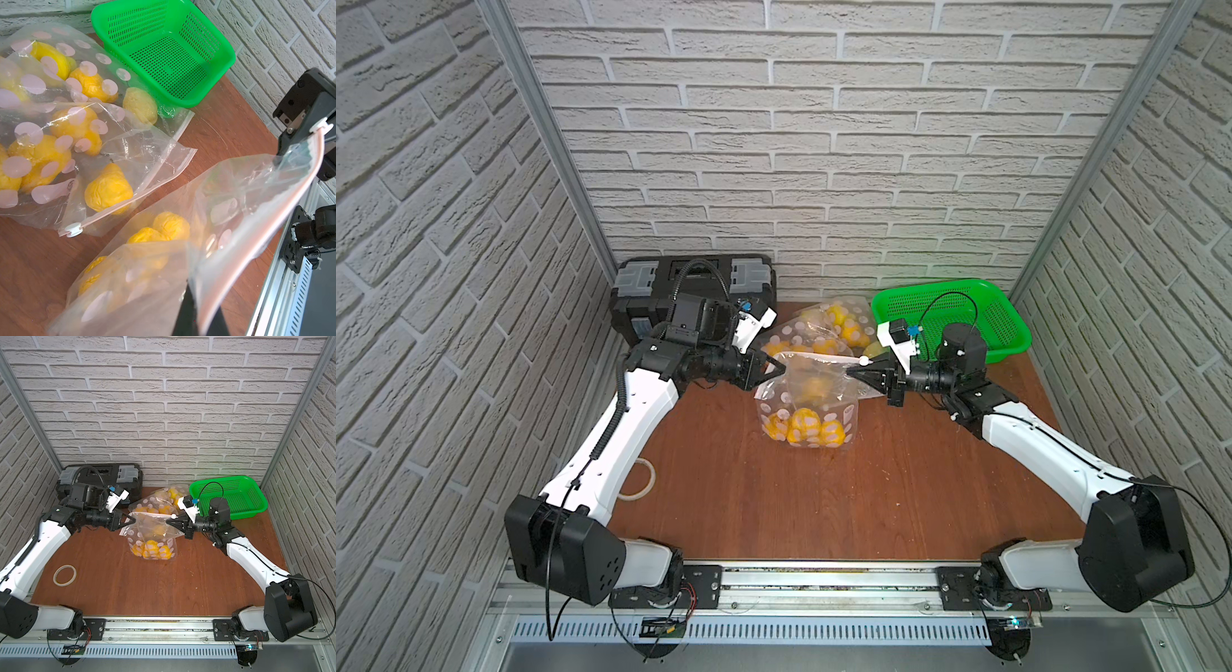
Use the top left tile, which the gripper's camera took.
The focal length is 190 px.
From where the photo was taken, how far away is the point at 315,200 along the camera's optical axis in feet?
1.925

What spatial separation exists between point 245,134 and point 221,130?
0.099m

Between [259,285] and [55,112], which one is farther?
[259,285]

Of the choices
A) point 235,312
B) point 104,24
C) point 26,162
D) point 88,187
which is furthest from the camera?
point 104,24

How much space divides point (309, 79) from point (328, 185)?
2.279ft

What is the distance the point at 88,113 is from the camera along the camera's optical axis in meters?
0.305

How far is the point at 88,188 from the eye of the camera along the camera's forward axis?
0.994ft

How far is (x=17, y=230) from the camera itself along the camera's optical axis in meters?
0.309

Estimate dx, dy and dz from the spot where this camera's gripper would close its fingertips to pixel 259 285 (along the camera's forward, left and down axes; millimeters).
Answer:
(302, -193, 201)

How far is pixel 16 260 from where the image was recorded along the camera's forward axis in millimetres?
294

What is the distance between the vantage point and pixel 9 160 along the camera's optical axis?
259 mm

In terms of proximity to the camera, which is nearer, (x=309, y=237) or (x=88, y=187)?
(x=88, y=187)

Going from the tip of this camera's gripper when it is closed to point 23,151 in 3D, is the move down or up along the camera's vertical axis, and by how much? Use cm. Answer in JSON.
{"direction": "up", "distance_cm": 7.1}

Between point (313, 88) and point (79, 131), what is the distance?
1.005 feet

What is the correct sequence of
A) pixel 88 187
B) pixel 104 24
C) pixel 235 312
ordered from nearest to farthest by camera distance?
pixel 88 187 → pixel 235 312 → pixel 104 24

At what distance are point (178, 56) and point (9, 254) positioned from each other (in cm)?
59.2

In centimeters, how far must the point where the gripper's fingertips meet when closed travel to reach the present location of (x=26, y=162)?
26.3

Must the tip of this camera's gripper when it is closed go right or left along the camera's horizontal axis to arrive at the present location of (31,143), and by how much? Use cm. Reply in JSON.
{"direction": "left", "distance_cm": 18.3}

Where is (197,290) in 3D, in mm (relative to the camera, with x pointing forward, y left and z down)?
(74, -12, 46)

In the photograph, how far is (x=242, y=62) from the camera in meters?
0.648

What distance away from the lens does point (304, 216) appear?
0.516 m

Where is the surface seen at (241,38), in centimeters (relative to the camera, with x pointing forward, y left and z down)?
(61.4, -25.1, -41.3)

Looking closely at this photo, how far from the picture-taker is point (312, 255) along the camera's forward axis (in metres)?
0.468

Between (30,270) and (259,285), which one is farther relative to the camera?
(259,285)

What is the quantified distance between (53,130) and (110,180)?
0.308 ft

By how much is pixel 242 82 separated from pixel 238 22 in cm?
17.5

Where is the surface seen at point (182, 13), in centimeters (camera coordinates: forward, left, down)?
(59.7, -4.9, -44.7)
